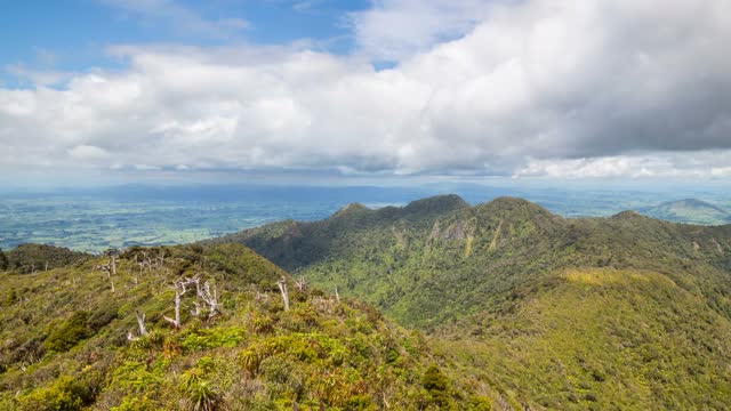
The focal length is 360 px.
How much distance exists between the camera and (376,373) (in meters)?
31.6

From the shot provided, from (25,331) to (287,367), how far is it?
178ft

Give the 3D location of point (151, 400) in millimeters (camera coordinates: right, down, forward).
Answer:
(-11271, 10249, 19125)

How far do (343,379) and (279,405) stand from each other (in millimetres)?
6731

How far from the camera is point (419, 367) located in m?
42.4

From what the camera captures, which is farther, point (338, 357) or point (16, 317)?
point (16, 317)

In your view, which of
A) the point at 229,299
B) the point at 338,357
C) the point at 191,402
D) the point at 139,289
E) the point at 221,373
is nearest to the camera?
the point at 191,402

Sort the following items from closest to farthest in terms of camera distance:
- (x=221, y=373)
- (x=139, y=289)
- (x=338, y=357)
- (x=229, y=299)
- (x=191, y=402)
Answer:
(x=191, y=402) → (x=221, y=373) → (x=338, y=357) → (x=229, y=299) → (x=139, y=289)

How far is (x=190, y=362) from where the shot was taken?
24.6 meters

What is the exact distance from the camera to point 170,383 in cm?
2089

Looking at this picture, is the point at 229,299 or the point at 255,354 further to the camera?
the point at 229,299

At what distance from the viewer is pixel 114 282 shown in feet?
228

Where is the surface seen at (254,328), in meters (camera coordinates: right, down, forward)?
(-10.17, 11.21, 33.19)

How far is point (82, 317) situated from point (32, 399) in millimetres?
33107

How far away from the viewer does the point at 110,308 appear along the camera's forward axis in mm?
53406

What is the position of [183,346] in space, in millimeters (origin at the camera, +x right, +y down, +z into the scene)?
(-14359, 11118, 28641)

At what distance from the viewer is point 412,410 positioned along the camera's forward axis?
28719mm

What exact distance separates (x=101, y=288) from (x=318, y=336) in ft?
185

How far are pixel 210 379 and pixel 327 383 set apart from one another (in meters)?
6.79

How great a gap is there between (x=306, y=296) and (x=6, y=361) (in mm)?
38141

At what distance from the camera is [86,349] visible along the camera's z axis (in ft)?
133

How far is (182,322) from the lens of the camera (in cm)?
4053
